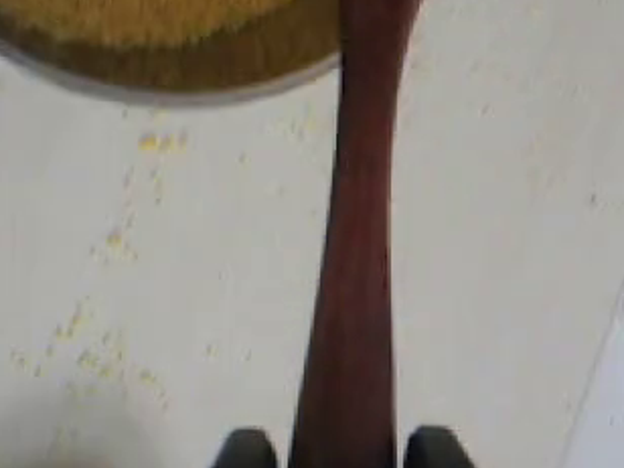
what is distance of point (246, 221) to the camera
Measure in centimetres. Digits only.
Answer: 28.5
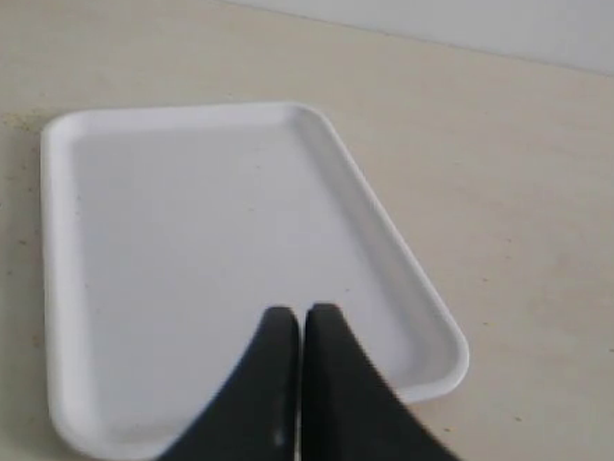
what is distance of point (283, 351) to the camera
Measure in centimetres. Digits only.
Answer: 9.9
